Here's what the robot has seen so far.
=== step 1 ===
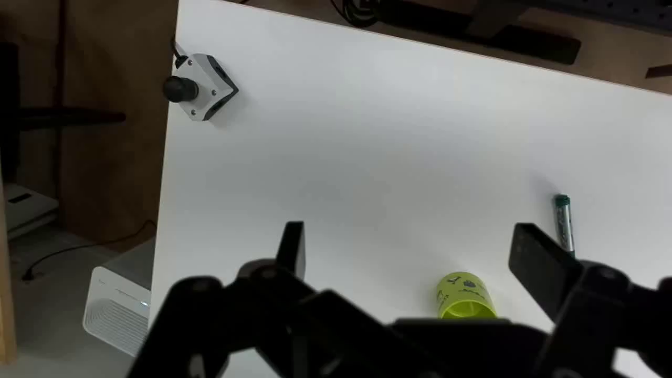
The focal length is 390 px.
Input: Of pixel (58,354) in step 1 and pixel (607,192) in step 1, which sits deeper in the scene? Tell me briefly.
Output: Pixel (58,354) in step 1 is deeper.
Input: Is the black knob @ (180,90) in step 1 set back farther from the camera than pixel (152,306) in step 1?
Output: no
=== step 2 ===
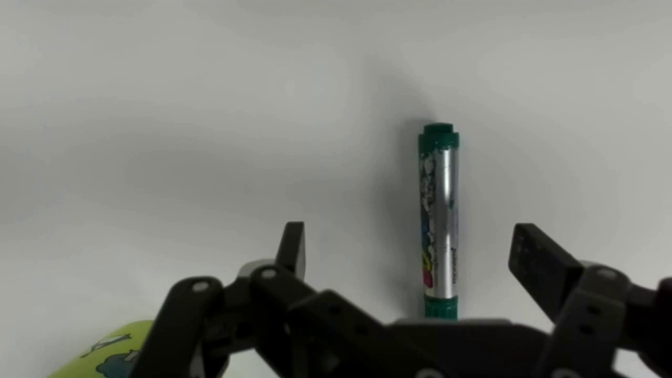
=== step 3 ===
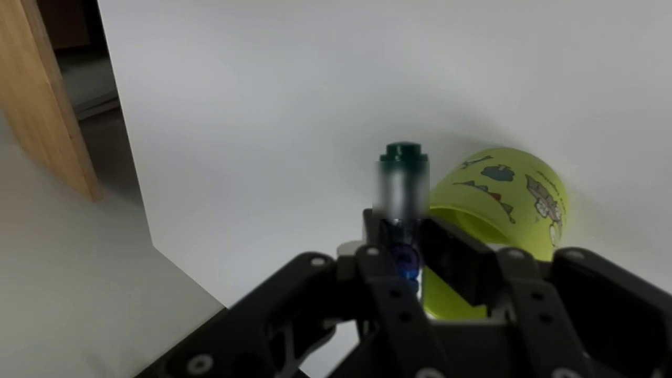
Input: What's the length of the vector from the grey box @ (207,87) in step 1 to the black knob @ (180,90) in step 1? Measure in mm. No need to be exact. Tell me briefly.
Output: Roughly 46 mm in a straight line.
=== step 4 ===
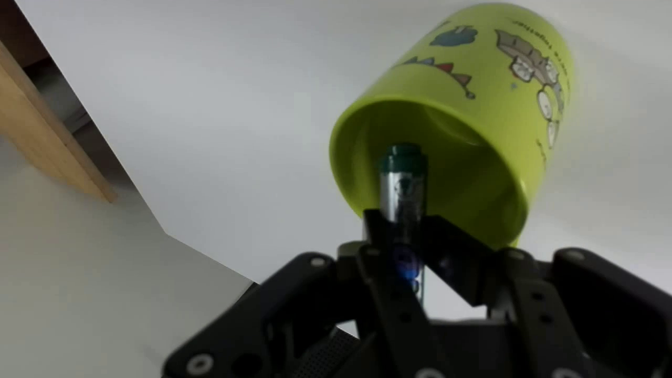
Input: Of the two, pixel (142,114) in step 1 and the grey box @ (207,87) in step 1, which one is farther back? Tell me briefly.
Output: The more distant is pixel (142,114) in step 1.
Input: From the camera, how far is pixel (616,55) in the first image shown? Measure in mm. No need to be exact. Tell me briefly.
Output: That's 1190 mm.
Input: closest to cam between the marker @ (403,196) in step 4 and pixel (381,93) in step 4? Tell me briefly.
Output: Pixel (381,93) in step 4 is closer to the camera.
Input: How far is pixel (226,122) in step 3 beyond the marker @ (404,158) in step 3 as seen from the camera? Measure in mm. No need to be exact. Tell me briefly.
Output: by 300 mm
